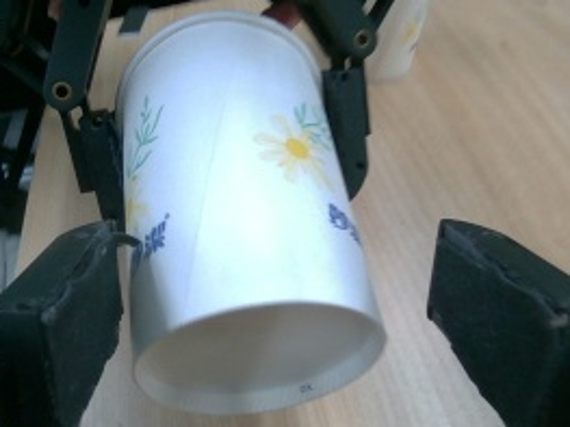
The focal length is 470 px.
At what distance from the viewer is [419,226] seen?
26.2cm

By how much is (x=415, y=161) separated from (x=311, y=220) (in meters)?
0.21

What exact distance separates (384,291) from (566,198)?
0.381 ft

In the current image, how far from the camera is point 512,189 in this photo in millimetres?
275

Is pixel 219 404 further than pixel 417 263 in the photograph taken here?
No

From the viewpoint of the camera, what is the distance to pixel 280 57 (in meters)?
0.12

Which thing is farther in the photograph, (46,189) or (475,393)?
(46,189)

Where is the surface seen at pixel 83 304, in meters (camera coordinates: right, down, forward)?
(-0.032, 0.014, 0.072)

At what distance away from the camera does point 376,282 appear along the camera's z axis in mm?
241

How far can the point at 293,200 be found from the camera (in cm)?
9.9

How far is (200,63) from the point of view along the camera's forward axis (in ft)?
0.38

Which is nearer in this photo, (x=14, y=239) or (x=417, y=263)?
(x=417, y=263)

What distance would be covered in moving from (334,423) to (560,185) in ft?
0.60

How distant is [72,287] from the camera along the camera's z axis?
6.8cm

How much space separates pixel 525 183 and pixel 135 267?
0.25 metres

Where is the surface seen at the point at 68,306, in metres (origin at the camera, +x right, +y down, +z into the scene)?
(-0.032, 0.014, 0.066)

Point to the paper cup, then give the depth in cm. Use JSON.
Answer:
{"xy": [245, 248], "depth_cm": 9.0}

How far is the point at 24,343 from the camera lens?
61 millimetres
